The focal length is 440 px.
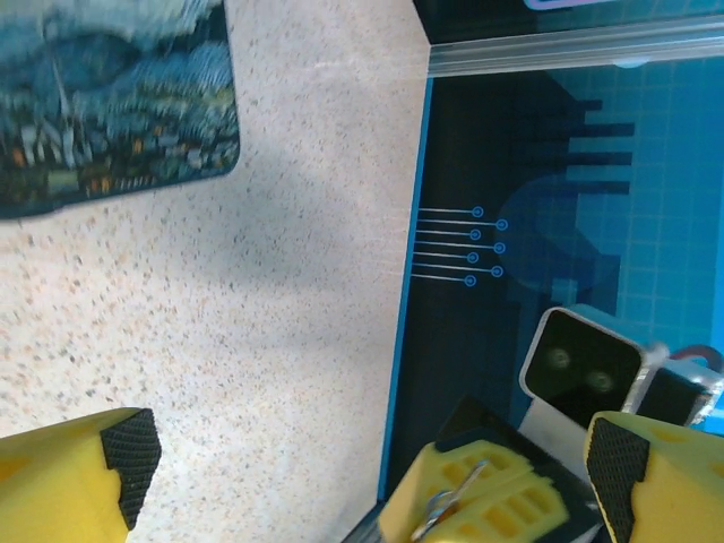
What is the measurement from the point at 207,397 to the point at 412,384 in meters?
0.462

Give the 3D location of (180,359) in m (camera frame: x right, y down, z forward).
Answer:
(-0.109, 0.053, 0.264)

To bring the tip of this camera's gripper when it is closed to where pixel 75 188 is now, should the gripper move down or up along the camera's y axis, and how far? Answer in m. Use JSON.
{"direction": "up", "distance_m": 0.057}

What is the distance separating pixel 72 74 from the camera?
118 millimetres

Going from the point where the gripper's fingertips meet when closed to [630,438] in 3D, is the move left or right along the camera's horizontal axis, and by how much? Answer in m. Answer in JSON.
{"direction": "right", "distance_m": 0.047}

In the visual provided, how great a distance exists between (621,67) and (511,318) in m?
0.405

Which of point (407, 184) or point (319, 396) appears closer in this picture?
point (319, 396)

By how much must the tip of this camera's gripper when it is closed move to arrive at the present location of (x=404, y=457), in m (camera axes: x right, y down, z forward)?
(0.066, 0.261, 0.601)

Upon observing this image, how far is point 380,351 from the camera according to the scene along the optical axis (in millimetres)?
599

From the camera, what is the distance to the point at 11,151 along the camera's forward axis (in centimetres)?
10.7

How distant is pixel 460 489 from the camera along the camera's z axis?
13.9cm

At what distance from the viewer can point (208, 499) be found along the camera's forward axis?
0.975 ft

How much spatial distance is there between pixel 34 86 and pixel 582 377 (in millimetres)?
203

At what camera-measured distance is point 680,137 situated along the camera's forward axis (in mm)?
607

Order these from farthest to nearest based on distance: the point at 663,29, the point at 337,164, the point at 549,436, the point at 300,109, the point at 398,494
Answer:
1. the point at 663,29
2. the point at 337,164
3. the point at 300,109
4. the point at 549,436
5. the point at 398,494

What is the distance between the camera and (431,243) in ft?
2.371

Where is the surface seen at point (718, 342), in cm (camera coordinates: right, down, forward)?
(46.3, 9.2, 56.5)

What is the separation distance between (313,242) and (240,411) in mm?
159

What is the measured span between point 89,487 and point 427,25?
747 mm

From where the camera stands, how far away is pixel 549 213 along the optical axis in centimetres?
66.2

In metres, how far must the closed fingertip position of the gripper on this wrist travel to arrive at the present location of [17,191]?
0.104

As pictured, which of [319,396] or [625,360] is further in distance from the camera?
[319,396]

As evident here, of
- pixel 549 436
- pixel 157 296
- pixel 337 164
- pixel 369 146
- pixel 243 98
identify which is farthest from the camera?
pixel 369 146

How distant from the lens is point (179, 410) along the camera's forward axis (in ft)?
0.875

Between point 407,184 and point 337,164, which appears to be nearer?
point 337,164

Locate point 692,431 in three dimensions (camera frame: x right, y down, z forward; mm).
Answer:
(59, 29, 78)

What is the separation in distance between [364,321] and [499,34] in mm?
496
